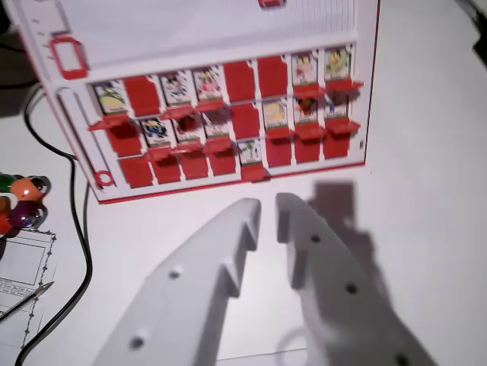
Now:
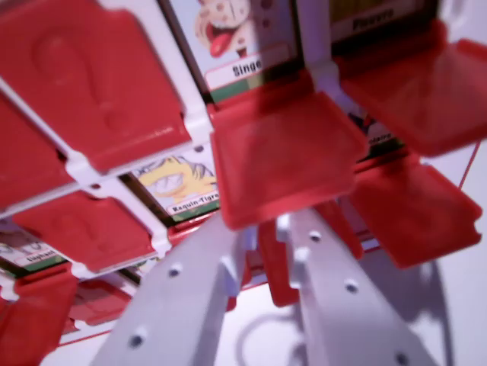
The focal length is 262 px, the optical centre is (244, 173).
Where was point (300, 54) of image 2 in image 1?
[317, 79]
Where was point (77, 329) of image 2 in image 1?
[206, 177]
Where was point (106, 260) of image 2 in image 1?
[242, 134]
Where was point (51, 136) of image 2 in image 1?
[255, 84]
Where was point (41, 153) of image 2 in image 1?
[251, 88]
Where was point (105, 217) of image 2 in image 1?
[252, 115]
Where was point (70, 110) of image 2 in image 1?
[264, 78]
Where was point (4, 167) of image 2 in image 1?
[241, 89]
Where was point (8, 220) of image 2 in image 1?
[226, 108]
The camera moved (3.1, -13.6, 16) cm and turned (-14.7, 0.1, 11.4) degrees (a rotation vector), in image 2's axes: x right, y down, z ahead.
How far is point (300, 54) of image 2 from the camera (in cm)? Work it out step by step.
In image 1: (317, 79)
Lens distortion: small
With the camera's turn undone = (317, 79) rotated by (14.7, -0.1, -11.4) degrees = (297, -22)
Disparity in y = -22 - 54 = -76 px
Pixels from centre = -22 - 173 = -195 px
Depth = (focal length * move down - pixels from centre * move ahead) / disparity = (262 * (-13.6) - (-195) * 16) / (-76) = (-3563.2 - (-3120)) / (-76) = -443.2 / (-76) = 5.8 cm
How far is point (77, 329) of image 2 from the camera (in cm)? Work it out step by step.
In image 1: (206, 177)
Lens distortion: small
With the camera's turn undone = (206, 177) rotated by (14.7, -0.1, -11.4) degrees = (199, 117)
Disparity in y = 117 - 329 = -212 px
Pixels from centre = 117 - 173 = -56 px
Depth = (focal length * move down - pixels from centre * move ahead) / disparity = (262 * (-13.6) - (-56) * 16) / (-212) = (-3563.2 - (-896)) / (-212) = -2667.2 / (-212) = 12.6 cm
